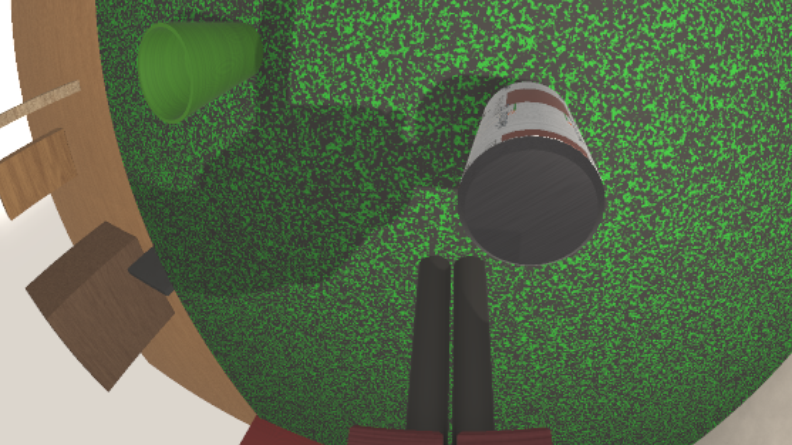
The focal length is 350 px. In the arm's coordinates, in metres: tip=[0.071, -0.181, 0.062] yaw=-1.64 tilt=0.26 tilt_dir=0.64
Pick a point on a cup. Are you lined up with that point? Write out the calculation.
Cup: at (208, 59)
Spot straight below the gripper: (471, 194)
Offset right in the image: about -0.187 m
Offset up in the image: about 0.058 m
Image right, in the arm's axes = (cos(yaw), sin(yaw)) = (cos(-1.64), sin(-1.64)) = (-0.069, -0.998)
Image up, in the arm's axes = (-sin(yaw), cos(yaw)) = (0.998, -0.069)
Move = offset right * image right + offset up * image up = -0.187 * (-0.069, -0.998) + 0.058 * (0.998, -0.069) = (0.071, 0.183) m
New position = tip + move = (0.071, -0.181) + (0.071, 0.183) = (0.142, 0.002) m
Length of the move = sqrt(0.071^2 + 0.183^2) = 0.196 m
Lined up (within 0.02 m)? 0.196 >= 0.02, so no
